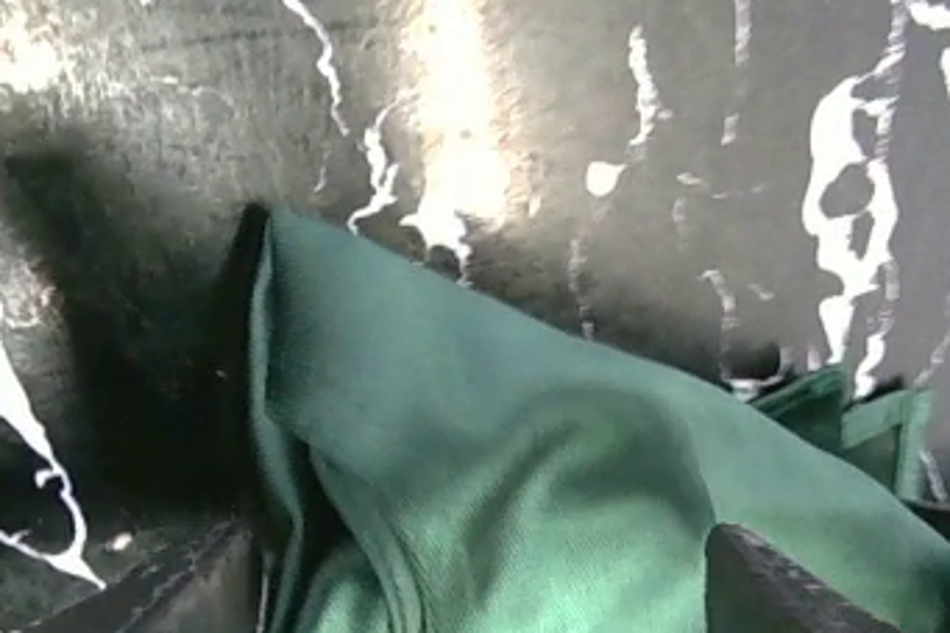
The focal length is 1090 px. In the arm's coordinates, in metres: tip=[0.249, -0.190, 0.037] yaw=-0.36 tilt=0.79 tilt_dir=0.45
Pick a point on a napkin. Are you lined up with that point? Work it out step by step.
Napkin: at (553, 494)
Going straight down, the gripper lands at: (468, 534)
Error right in the picture ≈ 0.014 m
Error up in the picture ≈ 0.003 m
Picture right, in the arm's axes = (cos(yaw), sin(yaw)) = (cos(-0.36), sin(-0.36)) = (0.936, -0.352)
Picture up, in the arm's axes = (-sin(yaw), cos(yaw)) = (0.352, 0.936)
Move = error right × picture right + error up × picture up = 0.014 × (0.936, -0.352) + 0.003 × (0.352, 0.936) = (0.014, -0.002) m
Target = tip + move = (0.249, -0.190) + (0.014, -0.002) = (0.263, -0.192) m
Distance to move = √(0.014² + (-0.002)²) = 0.014 m
Lined up (within 0.02 m)? 0.014 < 0.02, so yes
